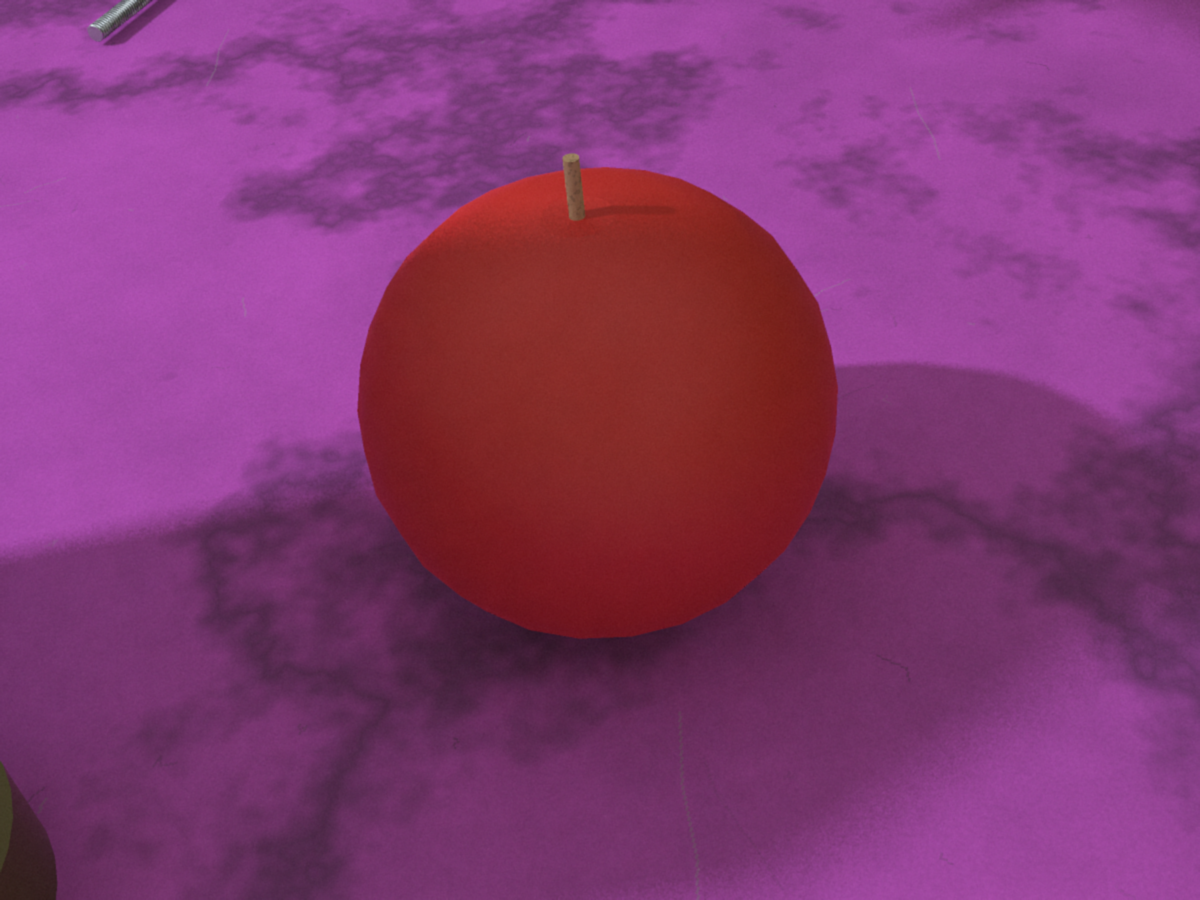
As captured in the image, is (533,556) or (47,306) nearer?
(533,556)

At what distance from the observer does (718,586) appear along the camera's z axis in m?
0.216

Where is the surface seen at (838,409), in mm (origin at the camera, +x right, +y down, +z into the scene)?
(50, -8, 284)

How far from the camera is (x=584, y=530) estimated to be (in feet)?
0.655

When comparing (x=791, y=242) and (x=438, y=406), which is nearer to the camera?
(x=438, y=406)

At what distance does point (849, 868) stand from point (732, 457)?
6.5 centimetres

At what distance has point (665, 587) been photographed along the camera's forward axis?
0.685ft

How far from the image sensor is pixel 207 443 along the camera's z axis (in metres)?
0.293

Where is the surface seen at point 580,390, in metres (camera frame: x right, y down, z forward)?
(-0.003, -0.009, 0.195)

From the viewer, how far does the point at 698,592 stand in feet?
0.700

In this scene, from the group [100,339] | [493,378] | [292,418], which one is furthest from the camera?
[100,339]

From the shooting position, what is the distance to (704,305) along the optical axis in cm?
20.1

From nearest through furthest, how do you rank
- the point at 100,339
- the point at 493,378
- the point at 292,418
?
the point at 493,378 < the point at 292,418 < the point at 100,339

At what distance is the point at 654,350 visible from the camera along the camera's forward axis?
19.6 cm

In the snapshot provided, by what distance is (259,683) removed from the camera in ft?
0.797

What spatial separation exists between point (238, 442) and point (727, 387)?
134 mm

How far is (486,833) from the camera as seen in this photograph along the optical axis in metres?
0.217

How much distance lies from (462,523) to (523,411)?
2.2 cm

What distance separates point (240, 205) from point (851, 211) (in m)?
0.161

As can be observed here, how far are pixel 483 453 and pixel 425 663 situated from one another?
6.0 centimetres

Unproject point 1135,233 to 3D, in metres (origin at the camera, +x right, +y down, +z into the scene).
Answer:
(0.126, -0.051, 0.321)

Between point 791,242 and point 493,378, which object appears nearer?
point 493,378
